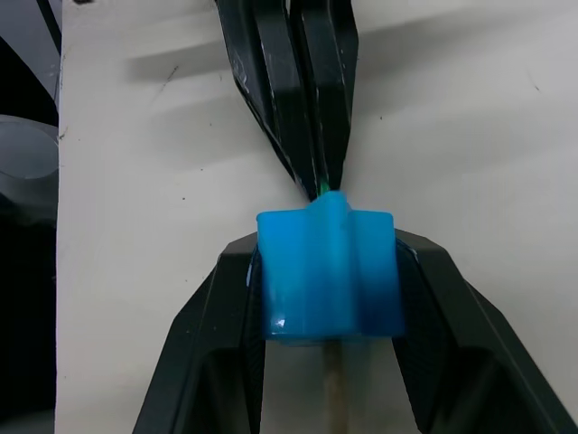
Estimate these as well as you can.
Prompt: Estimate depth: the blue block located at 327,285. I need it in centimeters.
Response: 7.2

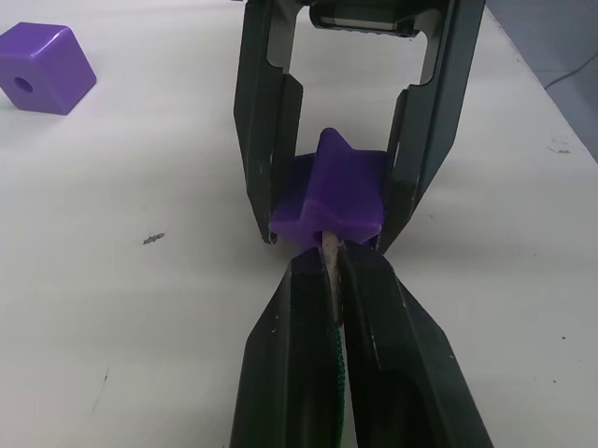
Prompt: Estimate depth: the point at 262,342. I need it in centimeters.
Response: 6.5

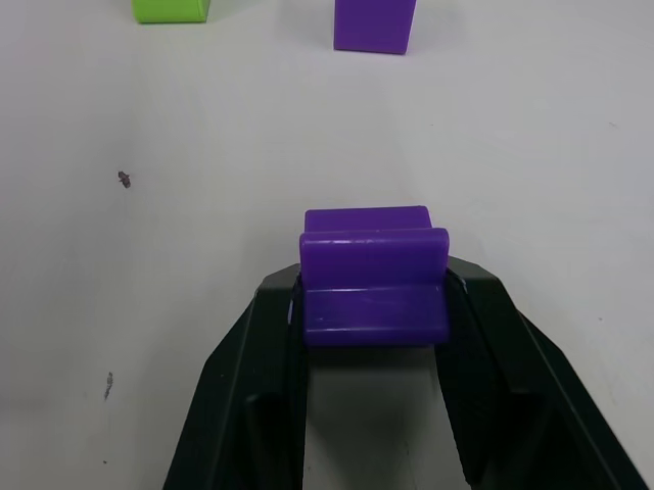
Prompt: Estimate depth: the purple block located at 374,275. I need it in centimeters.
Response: 8.0

